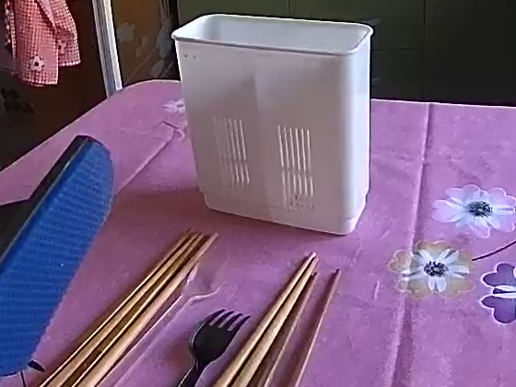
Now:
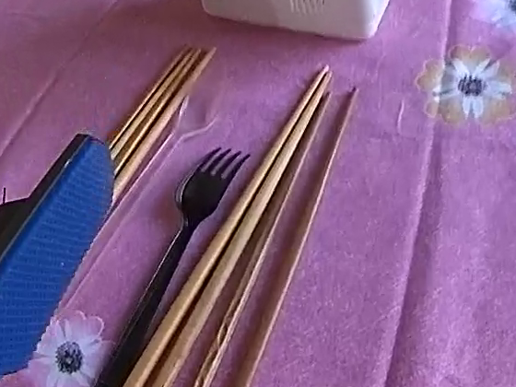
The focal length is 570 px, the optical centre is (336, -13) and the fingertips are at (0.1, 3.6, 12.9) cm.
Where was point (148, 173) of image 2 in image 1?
[160, 326]
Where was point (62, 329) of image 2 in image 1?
out of view
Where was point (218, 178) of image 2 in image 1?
[224, 331]
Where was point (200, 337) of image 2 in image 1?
out of view
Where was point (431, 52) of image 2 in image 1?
[401, 245]
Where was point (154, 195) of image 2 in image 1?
[165, 344]
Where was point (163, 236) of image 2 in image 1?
[175, 374]
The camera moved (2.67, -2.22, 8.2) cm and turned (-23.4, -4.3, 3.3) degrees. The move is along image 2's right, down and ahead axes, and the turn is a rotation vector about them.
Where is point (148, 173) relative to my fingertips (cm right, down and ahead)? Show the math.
Match in image 1: (160, 326)
Lens distortion: too large to triangulate
Depth by eye ~ 30.1 cm
Right of the camera ~ -10.7 cm
Down from the camera ~ 10.7 cm
Offset = (right, down, depth) - fingertips = (-10.7, 10.7, 30.1) - (0.1, 3.6, 12.9) = (-10.8, 7.1, 17.2) cm
Is that point where the fingertips would close? no
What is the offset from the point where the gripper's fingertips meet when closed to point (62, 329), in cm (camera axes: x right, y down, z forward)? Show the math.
Match in image 1: out of view, so can't triangulate
Depth by eye ~ 22.1 cm
Right of the camera ~ -13.6 cm
Down from the camera ~ 17.0 cm
Offset = (right, down, depth) - fingertips = (-13.6, 17.0, 22.1) - (0.1, 3.6, 12.9) = (-13.7, 13.4, 9.2) cm
Is that point where the fingertips would close? no
